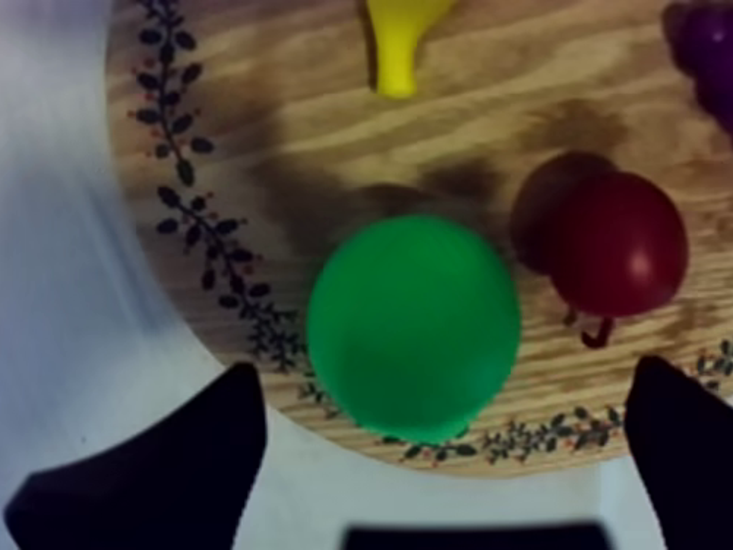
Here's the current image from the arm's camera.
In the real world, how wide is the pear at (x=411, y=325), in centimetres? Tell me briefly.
The pear at (x=411, y=325) measures 6.5 centimetres across.

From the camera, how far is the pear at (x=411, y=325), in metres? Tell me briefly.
The distance between the lens and the pear at (x=411, y=325) is 0.157 metres.

